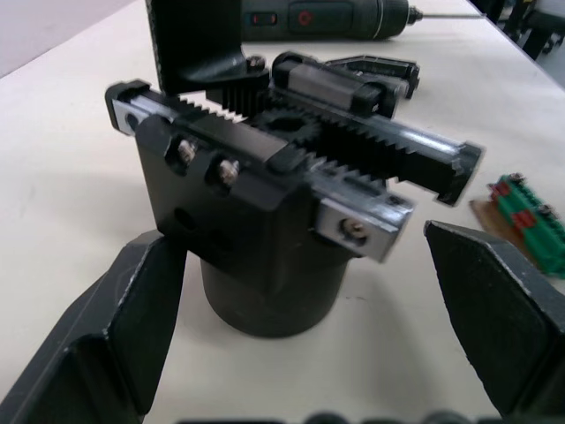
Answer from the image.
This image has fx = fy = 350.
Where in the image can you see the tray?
Not found
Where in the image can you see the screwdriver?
(326, 18)
